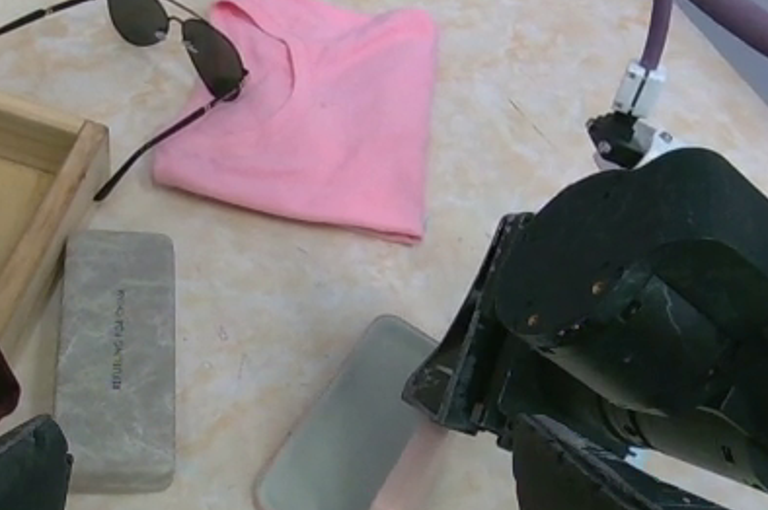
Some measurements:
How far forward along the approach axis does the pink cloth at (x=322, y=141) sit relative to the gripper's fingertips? 15.5 in
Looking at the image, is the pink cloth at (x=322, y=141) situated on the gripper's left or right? right
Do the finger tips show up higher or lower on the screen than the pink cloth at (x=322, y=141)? lower
